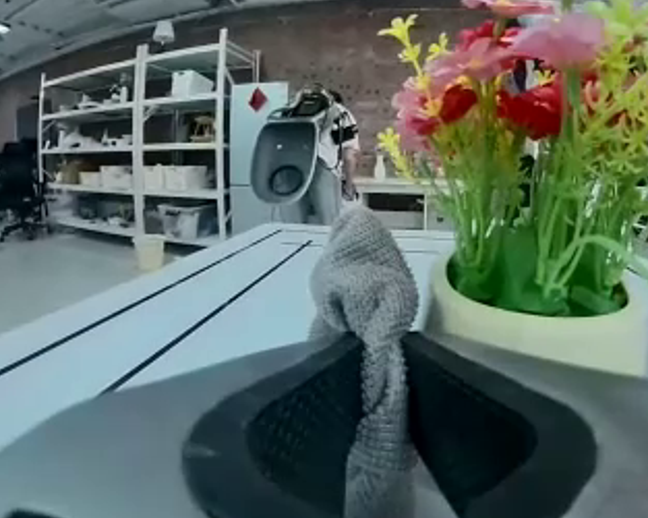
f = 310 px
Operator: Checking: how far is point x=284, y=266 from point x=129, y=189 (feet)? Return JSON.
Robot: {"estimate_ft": 10.7}
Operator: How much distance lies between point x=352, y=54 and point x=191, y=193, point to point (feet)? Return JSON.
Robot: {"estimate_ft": 6.6}
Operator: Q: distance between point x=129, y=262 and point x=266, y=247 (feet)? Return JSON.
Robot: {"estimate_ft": 9.6}
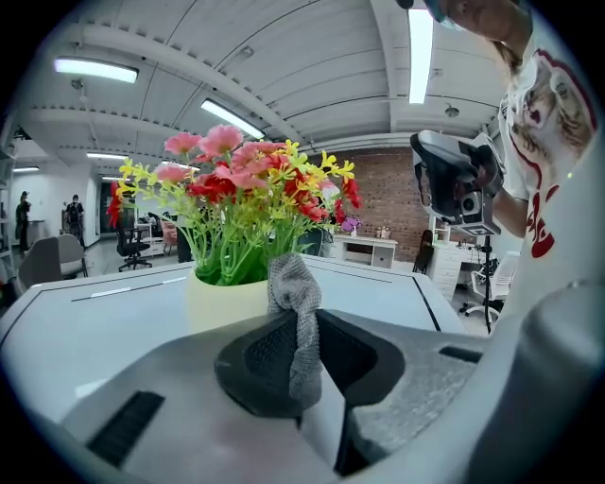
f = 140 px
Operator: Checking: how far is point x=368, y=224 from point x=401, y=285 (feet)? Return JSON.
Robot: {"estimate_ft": 8.7}
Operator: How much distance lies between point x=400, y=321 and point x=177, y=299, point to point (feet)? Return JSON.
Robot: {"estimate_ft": 1.1}
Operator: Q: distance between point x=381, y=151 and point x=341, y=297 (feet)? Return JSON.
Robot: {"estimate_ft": 10.6}
